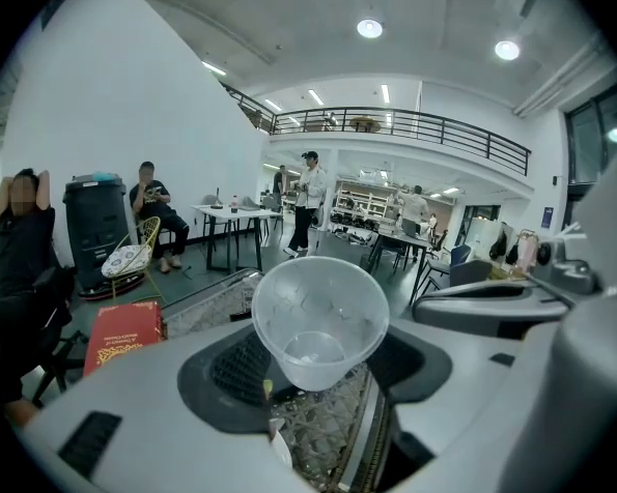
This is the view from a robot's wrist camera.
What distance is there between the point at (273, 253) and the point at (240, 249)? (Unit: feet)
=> 1.8
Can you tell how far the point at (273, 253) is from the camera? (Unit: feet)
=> 8.1
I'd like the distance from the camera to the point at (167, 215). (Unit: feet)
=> 4.7
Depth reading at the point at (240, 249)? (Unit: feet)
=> 7.8
